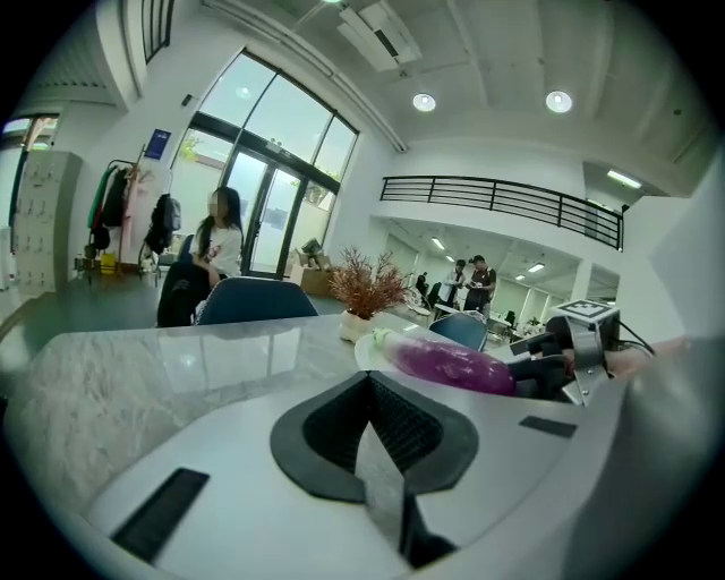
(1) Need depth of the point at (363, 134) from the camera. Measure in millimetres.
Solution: 3658 millimetres
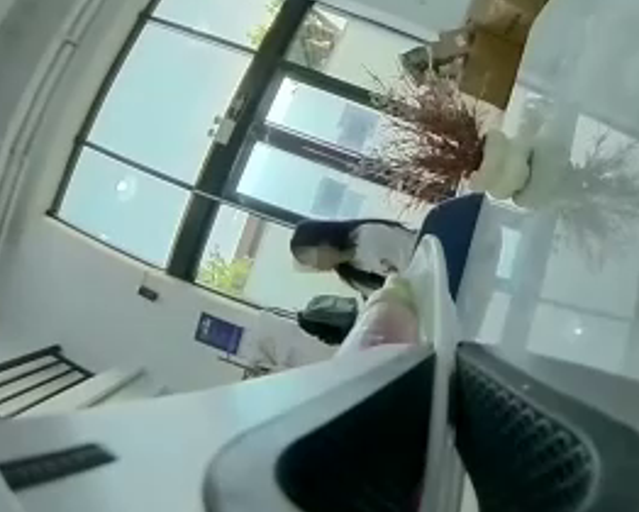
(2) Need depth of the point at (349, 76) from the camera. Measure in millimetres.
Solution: 3918 millimetres
